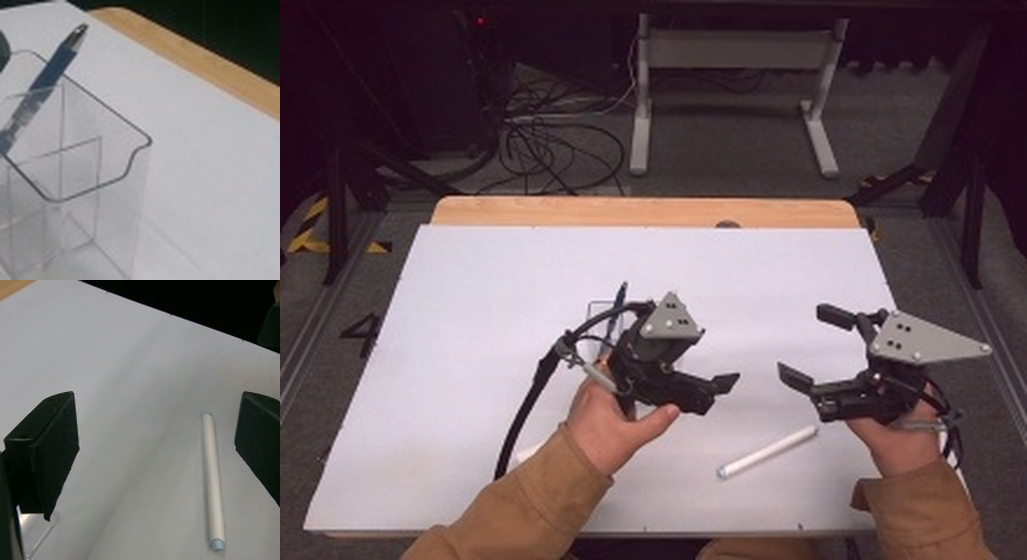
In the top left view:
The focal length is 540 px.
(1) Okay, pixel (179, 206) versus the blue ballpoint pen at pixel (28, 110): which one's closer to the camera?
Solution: blue ballpoint pen at pixel (28, 110)
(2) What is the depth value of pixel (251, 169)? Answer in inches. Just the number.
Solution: 17.4
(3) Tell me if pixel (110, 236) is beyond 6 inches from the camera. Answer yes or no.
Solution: yes
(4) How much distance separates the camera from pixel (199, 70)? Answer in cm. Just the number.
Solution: 64.6
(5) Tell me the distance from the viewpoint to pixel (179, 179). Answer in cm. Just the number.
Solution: 42.0
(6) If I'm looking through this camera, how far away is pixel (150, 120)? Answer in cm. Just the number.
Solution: 49.2
